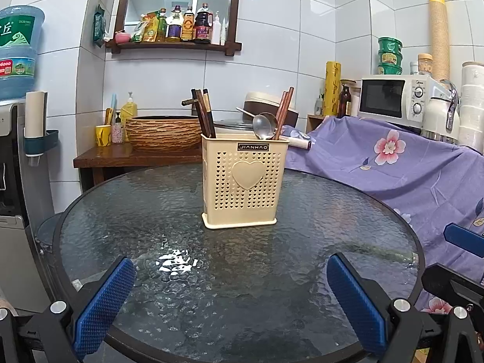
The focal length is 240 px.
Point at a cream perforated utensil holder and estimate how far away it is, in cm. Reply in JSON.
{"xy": [243, 183], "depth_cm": 40.2}
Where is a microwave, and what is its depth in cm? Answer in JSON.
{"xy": [394, 98], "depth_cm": 88.6}
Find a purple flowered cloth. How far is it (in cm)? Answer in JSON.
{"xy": [407, 173], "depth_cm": 70.7}
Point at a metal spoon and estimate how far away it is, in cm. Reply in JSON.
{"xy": [264, 125], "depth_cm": 42.3}
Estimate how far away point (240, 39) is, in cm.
125.6
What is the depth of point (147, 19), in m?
1.029
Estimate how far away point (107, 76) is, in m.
1.153
